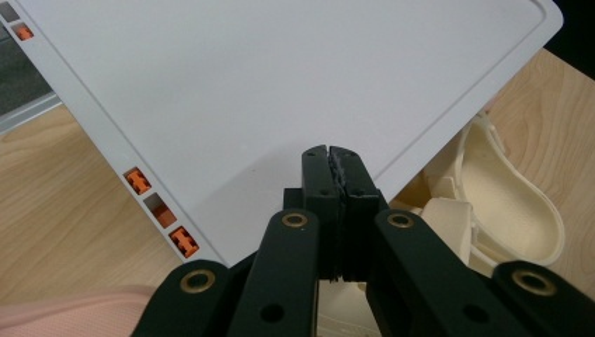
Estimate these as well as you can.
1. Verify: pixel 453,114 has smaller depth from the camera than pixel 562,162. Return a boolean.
true
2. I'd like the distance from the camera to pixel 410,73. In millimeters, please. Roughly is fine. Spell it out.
one hundred sixty-five millimetres
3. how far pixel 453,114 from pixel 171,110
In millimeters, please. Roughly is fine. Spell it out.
one hundred thirty-eight millimetres
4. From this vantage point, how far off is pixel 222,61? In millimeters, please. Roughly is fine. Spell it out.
one hundred forty-eight millimetres
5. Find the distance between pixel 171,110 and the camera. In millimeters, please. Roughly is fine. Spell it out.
one hundred thirty millimetres
